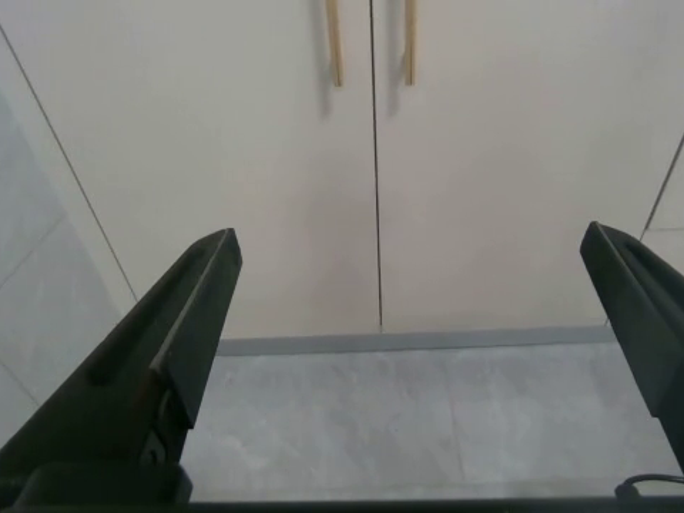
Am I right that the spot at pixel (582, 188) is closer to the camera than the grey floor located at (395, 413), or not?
yep
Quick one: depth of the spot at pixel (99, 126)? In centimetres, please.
roughly 60.2 cm
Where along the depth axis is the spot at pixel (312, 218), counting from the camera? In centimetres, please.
roughly 68.1 cm
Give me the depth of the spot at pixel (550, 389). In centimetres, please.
roughly 83.1 cm
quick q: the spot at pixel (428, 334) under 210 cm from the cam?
yep
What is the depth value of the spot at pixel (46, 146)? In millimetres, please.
roughly 621 mm
